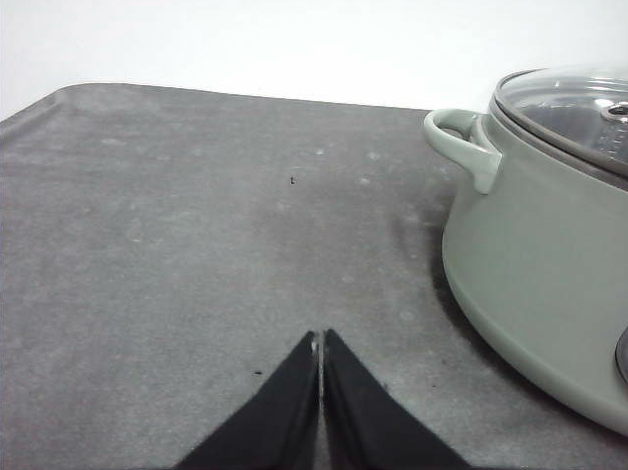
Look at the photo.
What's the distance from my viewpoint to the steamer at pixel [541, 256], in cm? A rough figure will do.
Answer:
roughly 22 centimetres
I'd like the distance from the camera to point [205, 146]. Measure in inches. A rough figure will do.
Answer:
roughly 21 inches
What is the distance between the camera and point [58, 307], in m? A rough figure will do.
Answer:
roughly 0.29 metres
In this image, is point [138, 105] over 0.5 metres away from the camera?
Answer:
yes
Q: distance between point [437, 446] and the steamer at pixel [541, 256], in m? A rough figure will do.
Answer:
roughly 0.17 metres
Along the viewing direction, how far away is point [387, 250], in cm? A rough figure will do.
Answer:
roughly 38 centimetres
